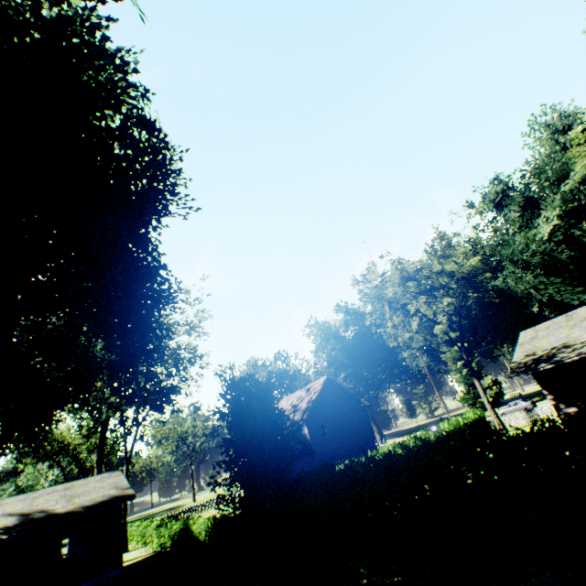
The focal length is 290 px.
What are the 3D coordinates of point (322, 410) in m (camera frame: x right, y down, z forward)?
(3.65, 14.43, 35.94)

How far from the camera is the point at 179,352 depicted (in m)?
39.5

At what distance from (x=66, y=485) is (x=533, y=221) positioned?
66130mm

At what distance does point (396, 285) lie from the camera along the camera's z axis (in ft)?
100

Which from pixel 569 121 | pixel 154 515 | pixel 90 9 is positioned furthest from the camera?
pixel 154 515

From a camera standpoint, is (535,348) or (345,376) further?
(345,376)

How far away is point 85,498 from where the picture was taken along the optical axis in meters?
18.8

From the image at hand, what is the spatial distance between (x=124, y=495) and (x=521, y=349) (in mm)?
25522

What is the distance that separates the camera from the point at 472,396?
51.2 m

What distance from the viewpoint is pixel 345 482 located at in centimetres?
1102

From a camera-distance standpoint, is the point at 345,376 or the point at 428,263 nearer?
the point at 428,263

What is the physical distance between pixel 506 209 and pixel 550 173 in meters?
7.82

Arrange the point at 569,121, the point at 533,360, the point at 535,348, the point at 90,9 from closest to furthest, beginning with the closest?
the point at 90,9 → the point at 533,360 → the point at 535,348 → the point at 569,121

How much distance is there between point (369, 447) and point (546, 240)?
1536 inches

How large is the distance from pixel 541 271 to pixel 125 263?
58.5 meters

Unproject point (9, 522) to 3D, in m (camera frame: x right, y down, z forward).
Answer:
(-15.94, 12.90, 16.48)

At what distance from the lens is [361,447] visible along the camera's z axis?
121 feet

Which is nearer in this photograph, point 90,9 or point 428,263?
point 90,9

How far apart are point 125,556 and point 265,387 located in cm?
2793

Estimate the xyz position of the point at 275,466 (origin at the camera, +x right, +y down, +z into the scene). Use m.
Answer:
(-0.75, 7.29, 12.30)

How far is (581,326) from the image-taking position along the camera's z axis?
565 inches

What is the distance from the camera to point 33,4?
9.72m

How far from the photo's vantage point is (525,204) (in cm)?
5050
